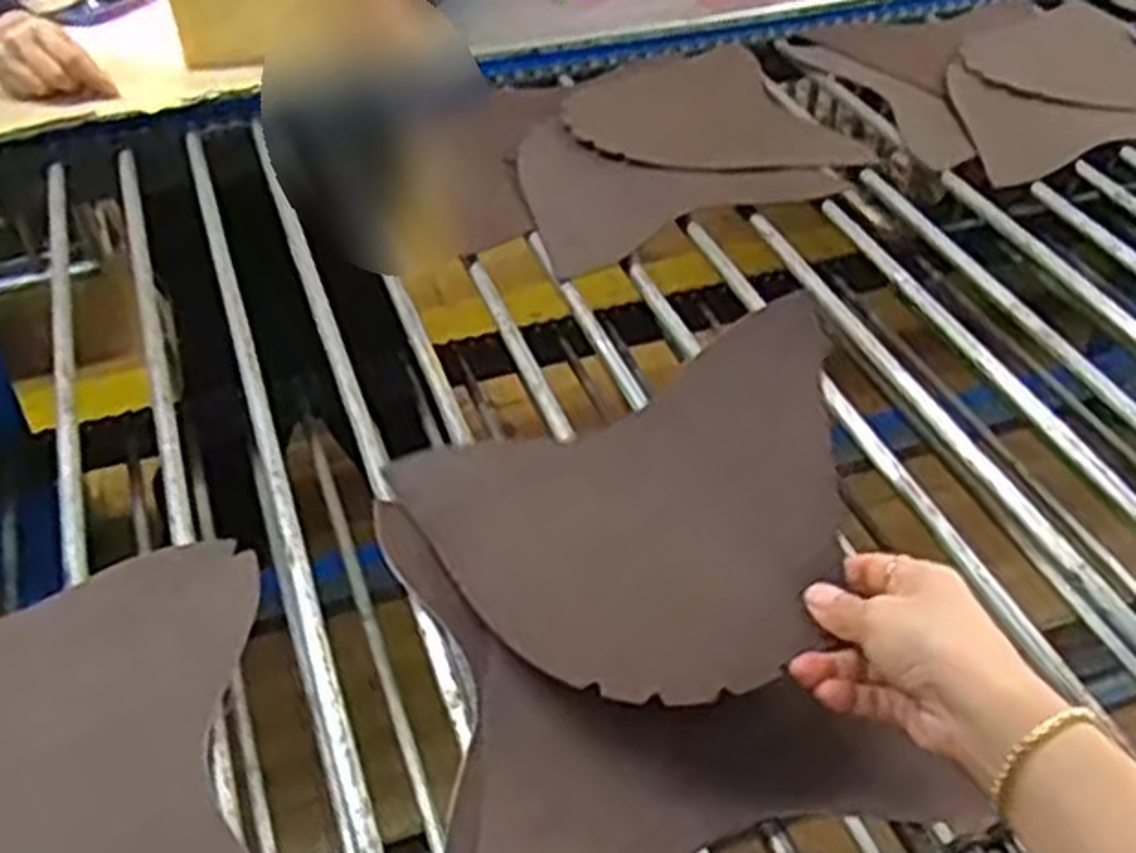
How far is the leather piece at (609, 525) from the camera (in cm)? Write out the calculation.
Edge pixels: (377, 528), (828, 336)
Physical span ≈ 25.8 cm
Apparent span = √((828 - 377)² + (528 - 336)²) = 490 px
Focal length ≈ 1180 px
Distance from the camera = focal length · physical span / apparent span = 1180 · 25.8 / 490 = 62.1 cm
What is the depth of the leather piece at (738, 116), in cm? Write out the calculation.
Edge pixels: (562, 112), (876, 158)
Physical span ≈ 27.9 cm
Apparent span = √((876 - 562)² + (158 - 112)²) = 317 px
Distance from the camera = focal length · physical span / apparent span = 1180 · 27.9 / 317 = 103.9 cm
